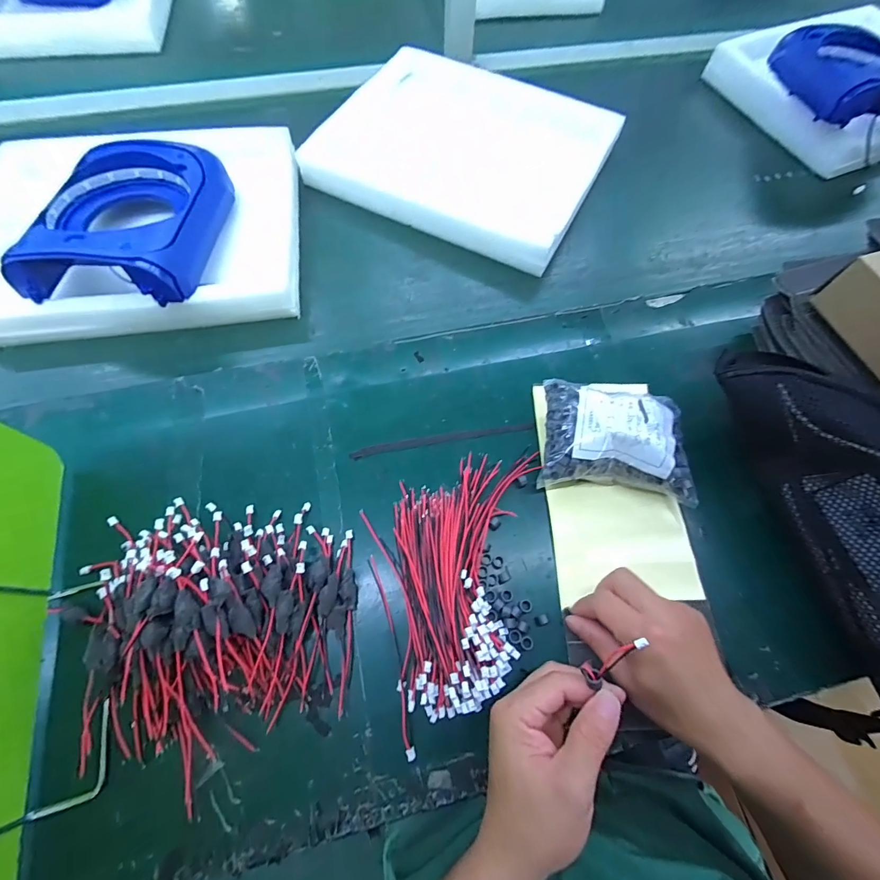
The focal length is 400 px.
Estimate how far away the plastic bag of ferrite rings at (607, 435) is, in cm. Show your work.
Edges: (537, 480), (697, 500)
True size ≈ 15.1 cm
Size in the image = sqrt((697 - 537)^2 + (500 - 480)^2) = 161 px
Depth = focal length * true size / size in the image = 400 * 15.1 / 161 = 37.5 cm
